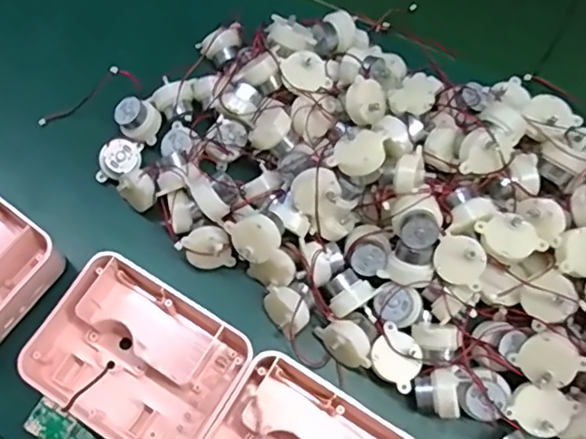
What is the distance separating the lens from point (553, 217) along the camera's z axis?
40.5cm

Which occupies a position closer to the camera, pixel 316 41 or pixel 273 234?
pixel 273 234

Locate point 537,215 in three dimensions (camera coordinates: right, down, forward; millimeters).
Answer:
(156, -3, 408)

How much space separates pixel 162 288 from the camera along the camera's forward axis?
15.59 inches

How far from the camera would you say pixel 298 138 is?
435mm

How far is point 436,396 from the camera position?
39.1 cm

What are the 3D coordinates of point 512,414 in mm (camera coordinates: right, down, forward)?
(135, 121, 393)

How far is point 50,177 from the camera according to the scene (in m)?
0.459

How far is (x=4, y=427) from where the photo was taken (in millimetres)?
365

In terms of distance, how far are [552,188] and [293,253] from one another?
7.27 inches

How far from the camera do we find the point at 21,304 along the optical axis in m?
0.402

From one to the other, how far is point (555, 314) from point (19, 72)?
47.4 cm

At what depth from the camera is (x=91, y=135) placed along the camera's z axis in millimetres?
462

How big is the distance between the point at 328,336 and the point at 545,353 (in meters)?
0.131

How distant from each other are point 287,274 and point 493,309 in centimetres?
14.1

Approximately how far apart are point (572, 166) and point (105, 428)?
0.351 meters

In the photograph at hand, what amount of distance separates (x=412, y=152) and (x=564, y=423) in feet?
0.630

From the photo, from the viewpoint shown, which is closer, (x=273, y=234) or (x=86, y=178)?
(x=273, y=234)

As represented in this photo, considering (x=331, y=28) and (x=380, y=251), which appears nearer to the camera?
(x=380, y=251)

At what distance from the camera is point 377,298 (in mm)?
411

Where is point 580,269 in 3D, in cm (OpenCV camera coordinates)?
(17.7, 3.1, 39.6)
